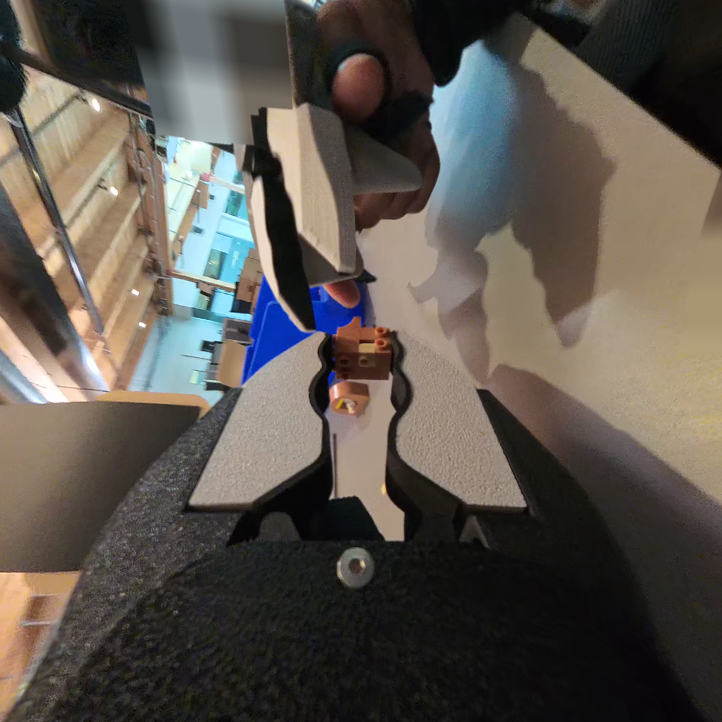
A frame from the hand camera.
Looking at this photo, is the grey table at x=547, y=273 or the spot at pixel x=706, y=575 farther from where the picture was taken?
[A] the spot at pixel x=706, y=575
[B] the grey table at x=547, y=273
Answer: B
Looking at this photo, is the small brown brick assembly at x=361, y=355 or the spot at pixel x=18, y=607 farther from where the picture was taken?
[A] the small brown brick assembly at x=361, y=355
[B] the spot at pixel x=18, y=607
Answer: B
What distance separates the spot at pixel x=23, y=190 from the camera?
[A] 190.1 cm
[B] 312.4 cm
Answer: B
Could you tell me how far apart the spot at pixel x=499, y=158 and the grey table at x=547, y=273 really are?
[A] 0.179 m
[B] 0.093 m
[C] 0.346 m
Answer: B
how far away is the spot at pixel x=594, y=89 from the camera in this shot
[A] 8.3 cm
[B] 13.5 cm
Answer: B
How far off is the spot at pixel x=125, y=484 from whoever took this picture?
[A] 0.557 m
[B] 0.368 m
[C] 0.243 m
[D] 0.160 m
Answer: A
